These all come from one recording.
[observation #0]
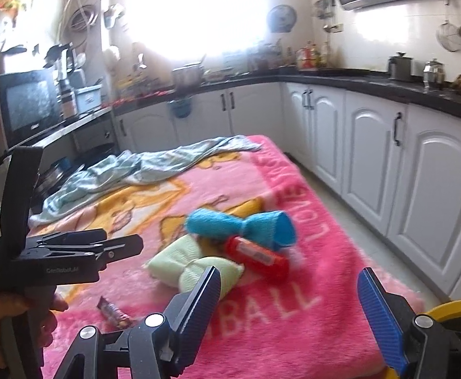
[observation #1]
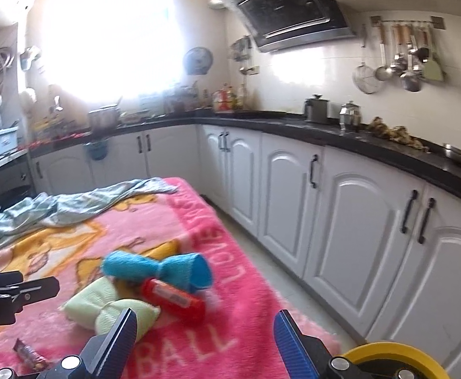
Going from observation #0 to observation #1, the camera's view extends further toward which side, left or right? Right
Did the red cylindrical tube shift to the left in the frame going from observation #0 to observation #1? Yes
